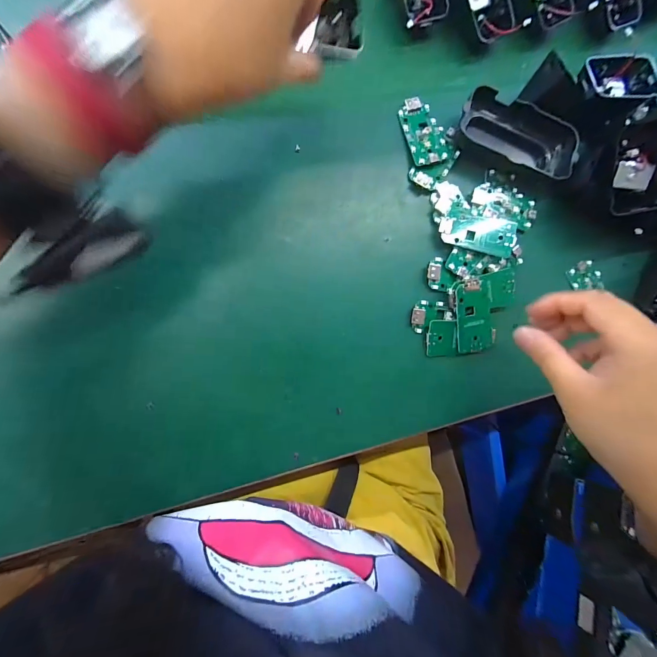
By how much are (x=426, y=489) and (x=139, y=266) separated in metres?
0.41

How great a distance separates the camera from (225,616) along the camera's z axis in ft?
0.53

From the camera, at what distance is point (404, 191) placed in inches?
11.63

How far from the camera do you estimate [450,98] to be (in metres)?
0.31

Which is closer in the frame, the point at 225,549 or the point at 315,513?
the point at 225,549

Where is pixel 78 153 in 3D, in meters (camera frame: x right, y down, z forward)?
(-0.117, -0.082, 0.152)

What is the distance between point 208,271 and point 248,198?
0.239ft

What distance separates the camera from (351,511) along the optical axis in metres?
0.32

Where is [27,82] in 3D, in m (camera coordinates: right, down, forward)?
(-0.122, -0.099, 0.132)

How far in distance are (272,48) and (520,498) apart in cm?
65.4

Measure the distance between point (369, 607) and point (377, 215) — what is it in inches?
10.78

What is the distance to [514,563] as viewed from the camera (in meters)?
0.48

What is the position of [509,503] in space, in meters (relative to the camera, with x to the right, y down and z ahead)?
(0.301, 0.291, 0.544)

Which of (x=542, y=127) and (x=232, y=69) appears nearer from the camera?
(x=232, y=69)

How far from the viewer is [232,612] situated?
164 millimetres

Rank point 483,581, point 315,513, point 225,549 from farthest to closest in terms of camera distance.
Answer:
1. point 483,581
2. point 315,513
3. point 225,549

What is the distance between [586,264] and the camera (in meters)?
0.32

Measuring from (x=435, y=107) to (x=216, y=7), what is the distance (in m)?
0.23

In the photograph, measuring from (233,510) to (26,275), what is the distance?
18.5 centimetres

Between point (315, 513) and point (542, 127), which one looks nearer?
point (315, 513)

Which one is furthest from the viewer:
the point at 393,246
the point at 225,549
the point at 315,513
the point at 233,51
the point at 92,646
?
the point at 393,246

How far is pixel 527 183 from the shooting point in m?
0.32

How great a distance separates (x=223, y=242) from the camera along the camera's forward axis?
28.8 centimetres
